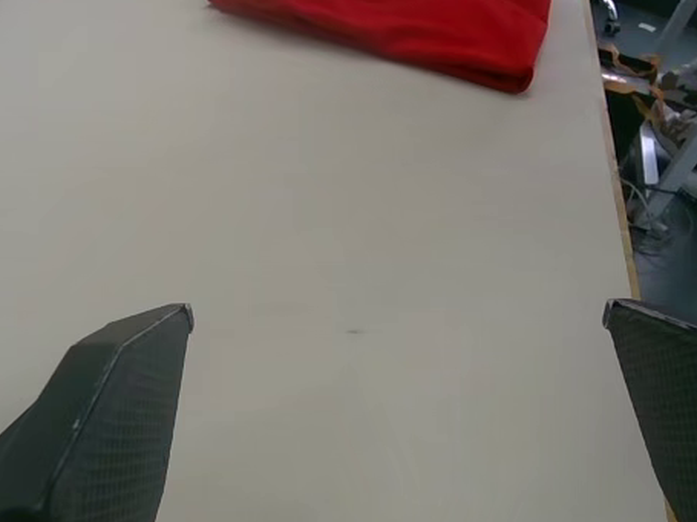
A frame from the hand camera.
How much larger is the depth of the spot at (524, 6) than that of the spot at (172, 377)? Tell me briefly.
About 0.353 m.
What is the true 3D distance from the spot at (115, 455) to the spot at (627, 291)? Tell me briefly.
Around 0.225 m, point to point.
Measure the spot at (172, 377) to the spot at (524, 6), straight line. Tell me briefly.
About 0.436 m apart.
